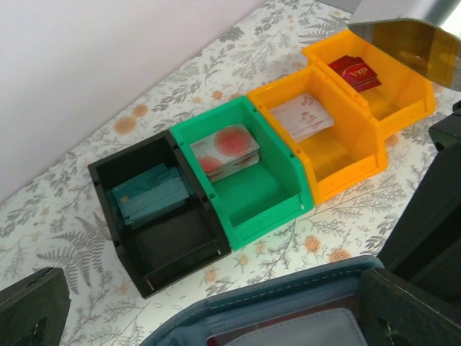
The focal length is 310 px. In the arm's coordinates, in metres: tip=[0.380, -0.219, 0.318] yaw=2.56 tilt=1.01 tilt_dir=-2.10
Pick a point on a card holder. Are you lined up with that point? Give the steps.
Card holder: at (291, 299)
Spot straight below the gripper: (218, 295)
Gap right in the picture ~ 0.025 m
Gap up in the picture ~ -0.003 m
Picture right, in the arm's axes = (cos(yaw), sin(yaw)) = (cos(2.56), sin(2.56)) = (-0.836, 0.549)
Picture up, in the arm's axes = (-sin(yaw), cos(yaw)) = (-0.549, -0.836)
Move = gap right * picture right + gap up * picture up = 0.025 * (-0.836, 0.549) + (-0.003) * (-0.549, -0.836) = (-0.019, 0.016) m
New position = tip + move = (0.380, -0.219) + (-0.019, 0.016) = (0.361, -0.203) m
Distance to move = sqrt((-0.019)**2 + 0.016**2) = 0.025 m
Lined up (within 0.02 m)? 0.025 >= 0.02, so no
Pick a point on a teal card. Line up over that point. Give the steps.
Teal card: at (150, 196)
Spot straight below the gripper: (218, 295)
Gap right in the picture ~ -0.117 m
Gap up in the picture ~ 0.190 m
Picture right, in the arm's axes = (cos(yaw), sin(yaw)) = (cos(2.56), sin(2.56)) = (-0.836, 0.549)
Picture up, in the arm's axes = (-sin(yaw), cos(yaw)) = (-0.549, -0.836)
Move = gap right * picture right + gap up * picture up = -0.117 * (-0.836, 0.549) + 0.190 * (-0.549, -0.836) = (-0.006, -0.223) m
New position = tip + move = (0.380, -0.219) + (-0.006, -0.223) = (0.374, -0.442) m
Distance to move = sqrt((-0.006)**2 + (-0.223)**2) = 0.223 m
Lined up to begin with (within 0.02 m)? 0.223 >= 0.02, so no
